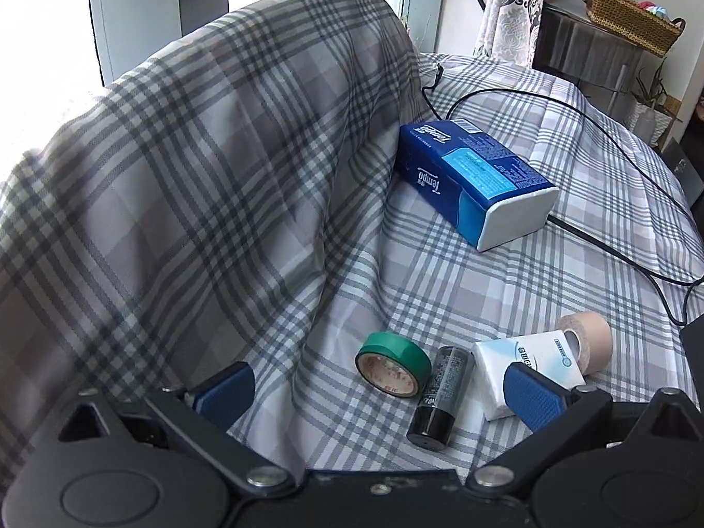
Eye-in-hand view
Query: Spin the picture a full turn in its own plane. Which side of the beige bandage roll at (587,332) is the green tape roll at (394,365) on then, left or right?
Result: left
Query: If this photo were rotated 180 degrees, which side would the beige bandage roll at (587,332) be on, right or left?
Result: left
